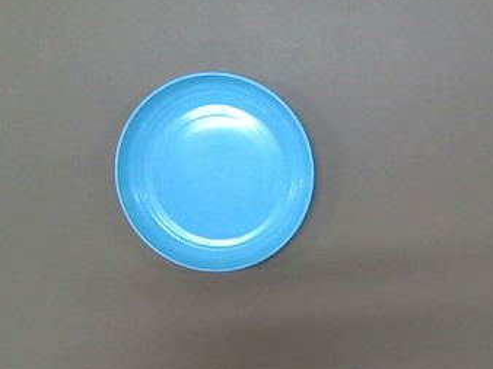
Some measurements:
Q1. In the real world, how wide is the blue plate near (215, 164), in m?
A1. 0.197 m

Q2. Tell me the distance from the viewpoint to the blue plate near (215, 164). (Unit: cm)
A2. 57.7 cm

